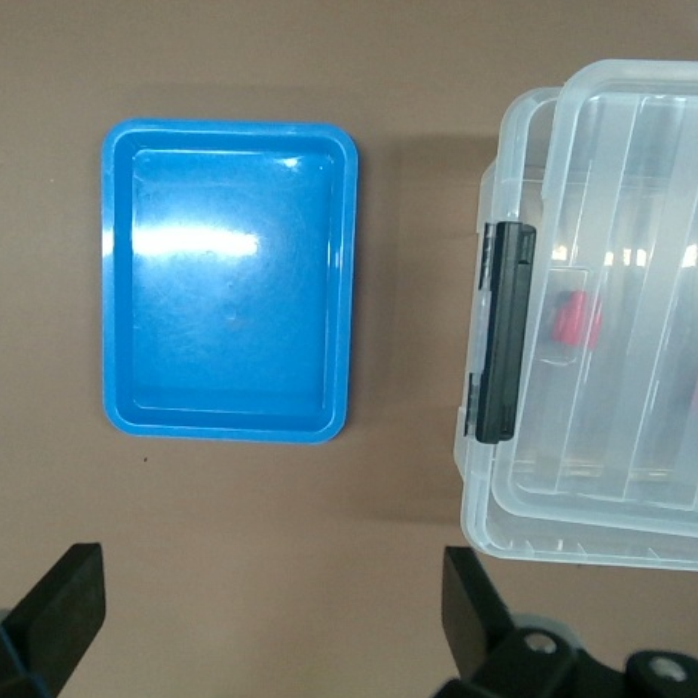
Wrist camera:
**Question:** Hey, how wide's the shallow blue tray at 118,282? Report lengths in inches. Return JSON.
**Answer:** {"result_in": 10}

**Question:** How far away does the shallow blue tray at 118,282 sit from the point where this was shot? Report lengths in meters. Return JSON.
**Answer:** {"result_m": 0.62}

